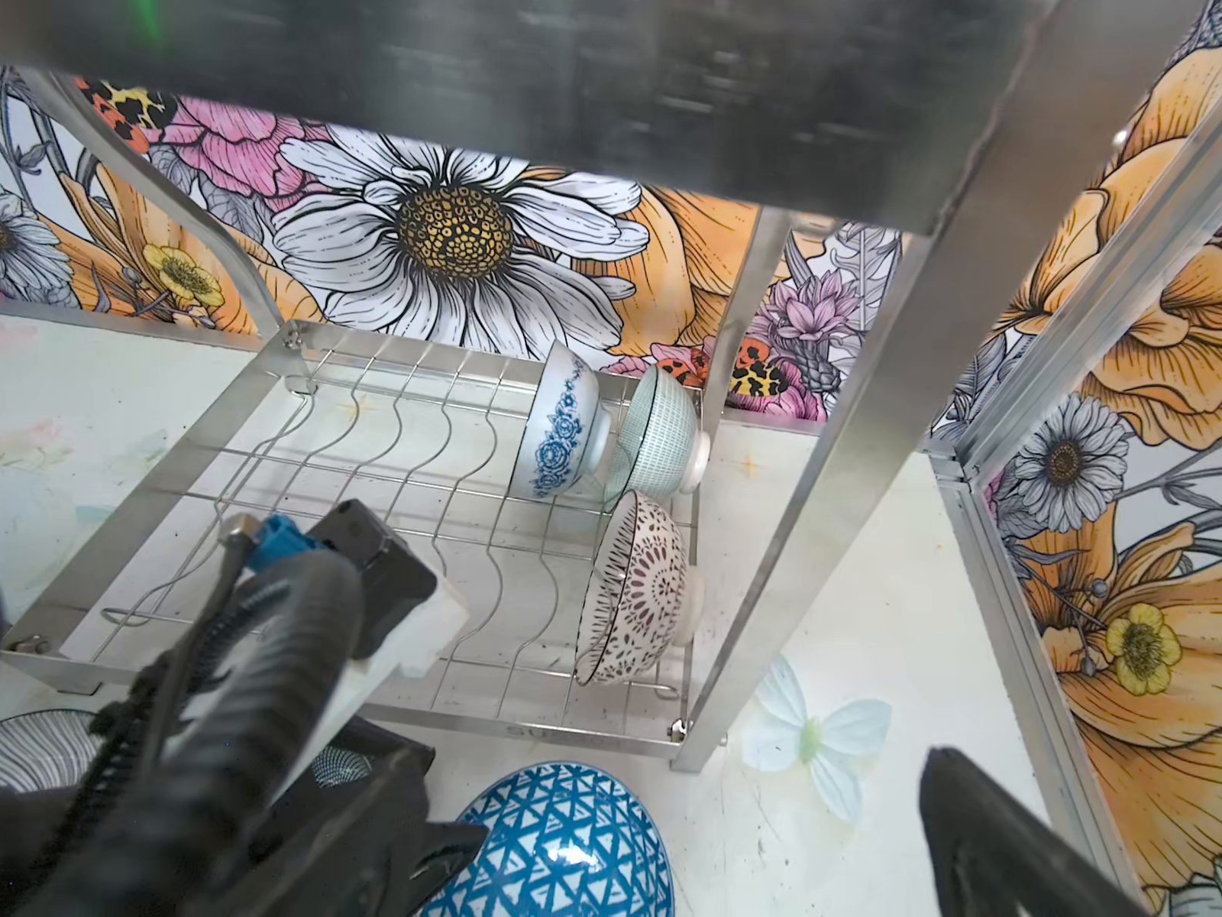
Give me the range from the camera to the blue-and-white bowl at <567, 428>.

The blue-and-white bowl at <567, 428> sits about 35.1cm away.

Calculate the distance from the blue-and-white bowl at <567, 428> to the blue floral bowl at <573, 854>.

Just about 22.9cm.

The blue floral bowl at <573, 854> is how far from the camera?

Roughly 24.6cm from the viewpoint.

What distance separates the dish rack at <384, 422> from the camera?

47.7cm.

